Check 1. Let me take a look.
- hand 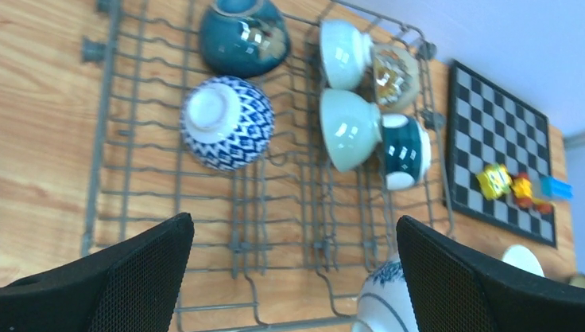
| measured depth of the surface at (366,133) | 45.2cm |
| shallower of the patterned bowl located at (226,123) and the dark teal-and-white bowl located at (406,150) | the patterned bowl |
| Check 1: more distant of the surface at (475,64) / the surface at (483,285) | the surface at (475,64) |
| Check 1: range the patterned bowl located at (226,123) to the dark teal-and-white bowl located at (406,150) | 23.8cm |
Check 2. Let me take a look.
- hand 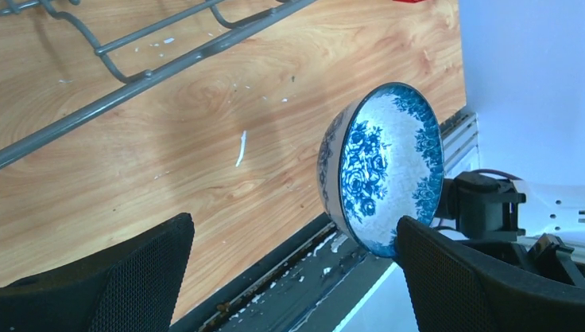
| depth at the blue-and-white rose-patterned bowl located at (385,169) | 27.4cm |
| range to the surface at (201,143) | 28.7cm |
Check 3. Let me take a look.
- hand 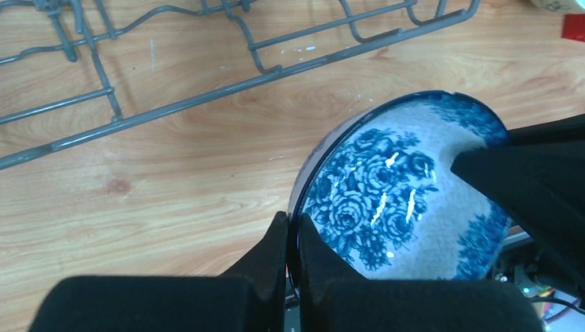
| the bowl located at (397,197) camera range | 18.7cm |
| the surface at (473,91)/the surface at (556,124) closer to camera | the surface at (556,124) |
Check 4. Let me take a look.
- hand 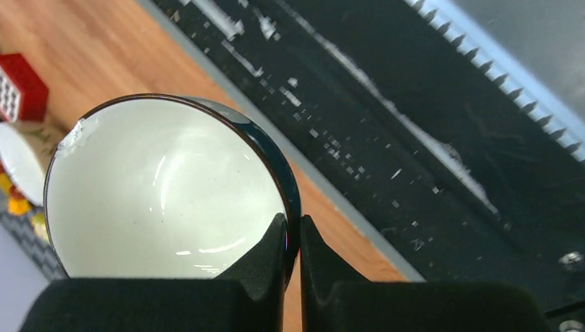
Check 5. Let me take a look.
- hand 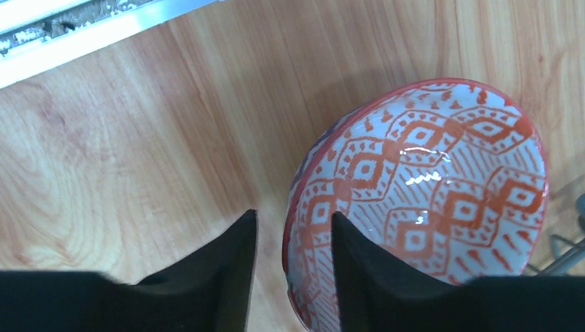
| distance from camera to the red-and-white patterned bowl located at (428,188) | 15.9cm |
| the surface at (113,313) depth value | 3.4cm |
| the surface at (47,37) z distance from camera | 14.5cm |
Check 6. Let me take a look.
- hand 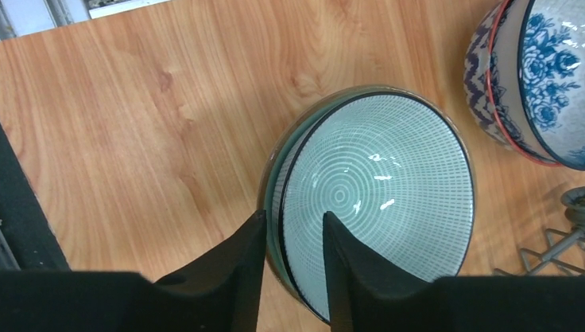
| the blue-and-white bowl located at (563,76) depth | 23.2cm |
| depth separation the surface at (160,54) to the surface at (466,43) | 5.0cm |
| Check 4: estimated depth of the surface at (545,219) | 20.7cm |
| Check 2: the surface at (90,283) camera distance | 7.4cm |
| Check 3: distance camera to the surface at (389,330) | 3.1cm |
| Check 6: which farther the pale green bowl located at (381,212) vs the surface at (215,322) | the pale green bowl located at (381,212) |
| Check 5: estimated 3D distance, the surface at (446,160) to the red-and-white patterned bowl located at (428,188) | 1.5cm |
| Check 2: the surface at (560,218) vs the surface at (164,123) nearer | the surface at (164,123) |
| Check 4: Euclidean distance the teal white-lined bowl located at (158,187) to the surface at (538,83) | 21.1cm |
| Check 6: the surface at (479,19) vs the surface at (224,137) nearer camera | the surface at (224,137) |
